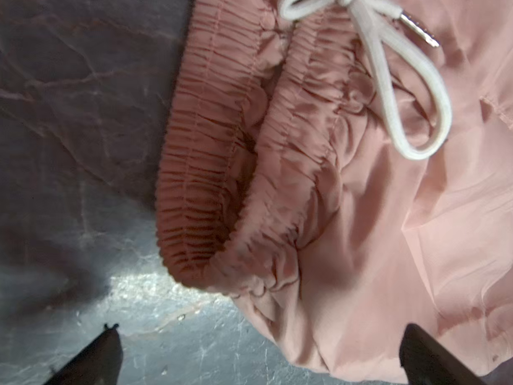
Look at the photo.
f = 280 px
How far must the arm move sideways so the gripper is aligned with the waistband at <206, 174>? Use meters.
Answer:
0.022 metres to the left
Please estimate how far the waistband at <206, 174> lies ahead of the gripper tips along its pointing axis. Use meters.
Answer:
approximately 0.047 metres
